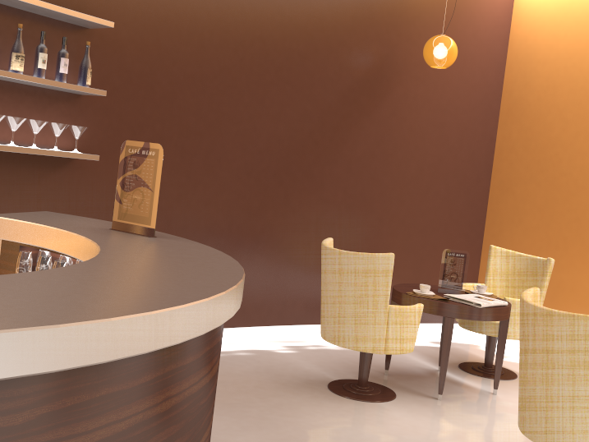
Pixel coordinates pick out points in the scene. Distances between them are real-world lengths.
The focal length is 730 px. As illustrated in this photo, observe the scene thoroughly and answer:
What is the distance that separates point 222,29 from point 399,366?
3023 millimetres

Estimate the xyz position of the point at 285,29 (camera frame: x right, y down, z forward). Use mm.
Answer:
(-75, -1595, 6030)

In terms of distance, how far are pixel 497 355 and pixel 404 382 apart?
27.9 inches

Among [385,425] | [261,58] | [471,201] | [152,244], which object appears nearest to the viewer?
[152,244]

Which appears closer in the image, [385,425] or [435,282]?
[385,425]

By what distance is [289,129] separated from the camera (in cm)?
619

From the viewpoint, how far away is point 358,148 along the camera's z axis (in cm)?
664

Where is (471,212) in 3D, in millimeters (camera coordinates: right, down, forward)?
(1799, -89, 7409)

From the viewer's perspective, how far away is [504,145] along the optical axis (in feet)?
24.1

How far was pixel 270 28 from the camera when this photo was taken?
19.5 feet

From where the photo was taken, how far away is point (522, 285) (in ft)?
20.4

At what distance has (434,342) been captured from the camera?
6.96m

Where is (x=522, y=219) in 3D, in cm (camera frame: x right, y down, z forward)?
(222, -1, 706)

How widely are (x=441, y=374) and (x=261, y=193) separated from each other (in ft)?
6.87

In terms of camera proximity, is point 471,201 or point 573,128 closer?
point 573,128

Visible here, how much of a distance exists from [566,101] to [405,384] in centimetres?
314

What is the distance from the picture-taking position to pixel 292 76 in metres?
6.14

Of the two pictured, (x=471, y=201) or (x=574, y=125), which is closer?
(x=574, y=125)

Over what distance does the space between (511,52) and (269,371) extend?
4206 millimetres

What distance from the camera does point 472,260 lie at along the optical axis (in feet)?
24.6

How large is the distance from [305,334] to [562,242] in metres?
2.48

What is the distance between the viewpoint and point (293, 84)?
6153 mm

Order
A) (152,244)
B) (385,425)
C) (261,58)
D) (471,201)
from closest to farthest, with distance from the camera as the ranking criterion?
1. (152,244)
2. (385,425)
3. (261,58)
4. (471,201)
